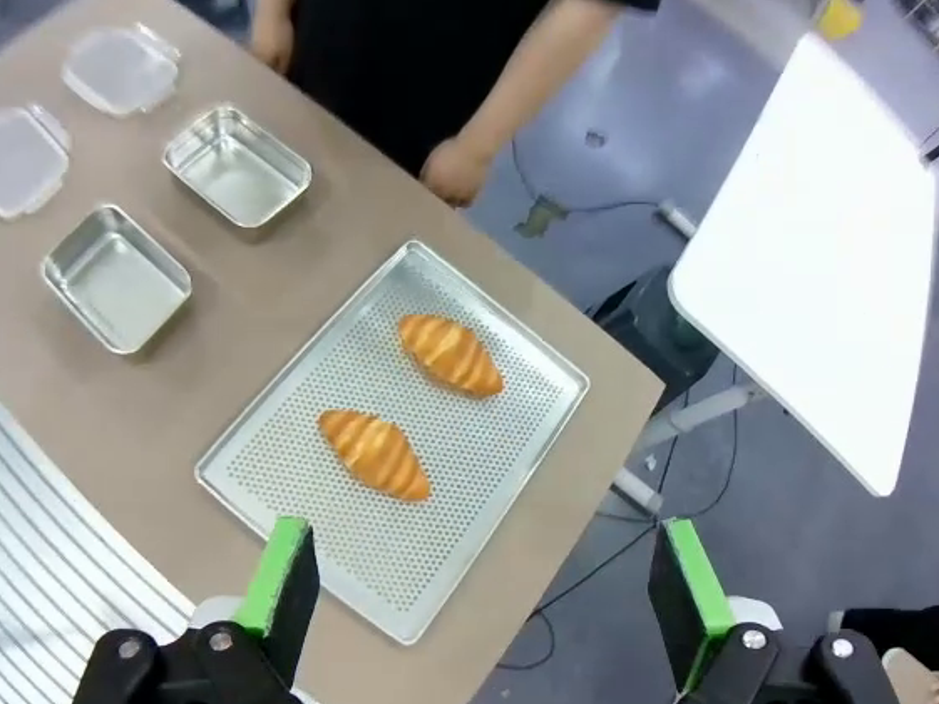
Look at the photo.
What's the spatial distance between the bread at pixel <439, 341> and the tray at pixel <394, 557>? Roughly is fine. The distance is about 0.25 m.
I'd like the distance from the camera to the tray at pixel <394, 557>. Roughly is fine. Roughly 0.65 m.
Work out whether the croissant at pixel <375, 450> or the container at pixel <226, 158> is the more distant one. The more distant is the container.
